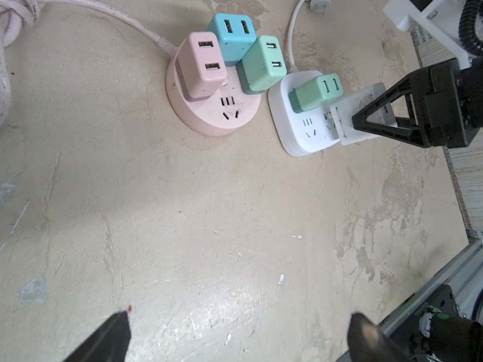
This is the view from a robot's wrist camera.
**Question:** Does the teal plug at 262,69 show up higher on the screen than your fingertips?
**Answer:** yes

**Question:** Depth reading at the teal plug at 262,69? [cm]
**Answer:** 24.5

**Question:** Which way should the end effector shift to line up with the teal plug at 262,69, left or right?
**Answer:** right

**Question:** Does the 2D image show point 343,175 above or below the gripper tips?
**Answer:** above

